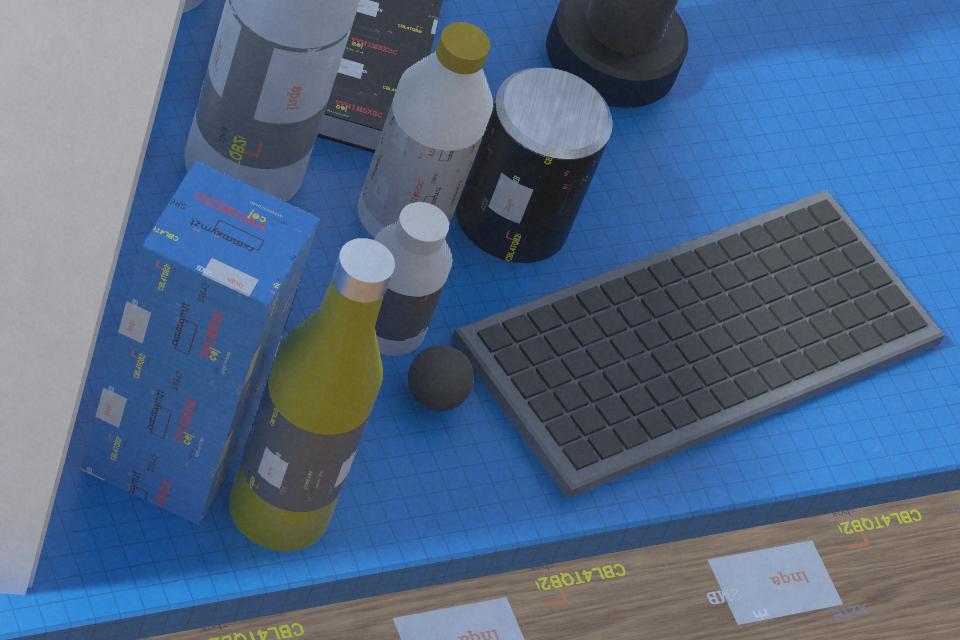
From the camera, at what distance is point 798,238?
2137 millimetres

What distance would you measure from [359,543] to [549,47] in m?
0.430

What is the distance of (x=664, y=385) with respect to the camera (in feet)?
6.670

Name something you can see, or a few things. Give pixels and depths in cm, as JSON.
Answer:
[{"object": "bottle", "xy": [430, 130], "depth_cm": 198.6}]

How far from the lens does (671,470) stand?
2015mm

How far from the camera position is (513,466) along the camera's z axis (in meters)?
1.987

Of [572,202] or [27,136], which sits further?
[572,202]

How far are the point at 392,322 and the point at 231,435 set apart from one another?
172mm

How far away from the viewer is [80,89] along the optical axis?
1521 mm

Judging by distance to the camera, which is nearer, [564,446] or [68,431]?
[68,431]

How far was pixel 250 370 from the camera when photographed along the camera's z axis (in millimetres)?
1800

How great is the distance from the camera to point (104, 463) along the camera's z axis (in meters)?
1.894

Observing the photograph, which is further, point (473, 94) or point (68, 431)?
point (473, 94)

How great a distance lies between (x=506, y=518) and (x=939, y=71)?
0.533m

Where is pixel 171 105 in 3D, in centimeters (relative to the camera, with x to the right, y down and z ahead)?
(-19.5, -13.5, 209.7)

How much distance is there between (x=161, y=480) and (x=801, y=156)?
54.7 centimetres

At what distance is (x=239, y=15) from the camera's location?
6.393ft

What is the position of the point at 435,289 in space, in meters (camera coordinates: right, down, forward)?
(-0.026, -0.018, 1.976)
